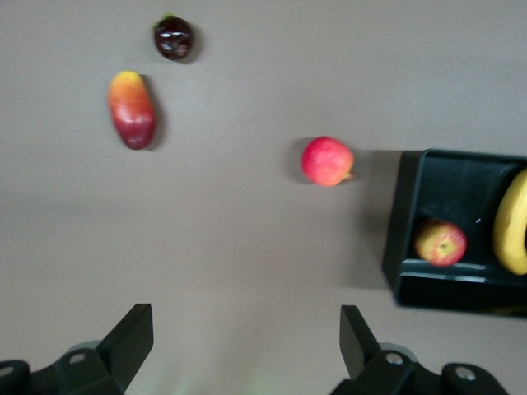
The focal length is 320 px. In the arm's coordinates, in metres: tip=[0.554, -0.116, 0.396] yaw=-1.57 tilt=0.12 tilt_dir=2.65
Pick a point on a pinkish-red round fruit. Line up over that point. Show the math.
Pinkish-red round fruit: pixel (328, 160)
Going straight down, the gripper lands at: (273, 193)
Offset right in the picture ≈ 0.084 m
Offset up in the picture ≈ 0.061 m
Picture right, in the arm's axes = (cos(yaw), sin(yaw)) = (cos(-1.57), sin(-1.57)) = (0.001, -1.000)
Picture up, in the arm's axes = (-sin(yaw), cos(yaw)) = (1.000, 0.001)
Move = offset right * picture right + offset up * picture up = 0.084 * (0.001, -1.000) + 0.061 * (1.000, 0.001) = (0.061, -0.084) m
Goal = tip + move = (0.554, -0.116) + (0.061, -0.084) = (0.615, -0.200) m
Length of the move = sqrt(0.061^2 + (-0.084)^2) = 0.104 m
Lined up before moving (within 0.02 m)? 0.104 >= 0.02, so no
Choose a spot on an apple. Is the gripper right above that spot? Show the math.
Apple: pixel (440, 242)
Going straight down, the gripper lands at: (273, 193)
Offset right in the picture ≈ 0.257 m
Offset up in the picture ≈ -0.066 m
Picture right, in the arm's axes = (cos(yaw), sin(yaw)) = (cos(-1.57), sin(-1.57)) = (0.001, -1.000)
Picture up, in the arm's axes = (-sin(yaw), cos(yaw)) = (1.000, 0.001)
Move = offset right * picture right + offset up * picture up = 0.257 * (0.001, -1.000) + (-0.066) * (1.000, 0.001) = (-0.066, -0.257) m
Goal = tip + move = (0.554, -0.116) + (-0.066, -0.257) = (0.488, -0.373) m
Length of the move = sqrt((-0.066)^2 + (-0.257)^2) = 0.265 m
Lined up (within 0.02 m)? 0.265 >= 0.02, so no
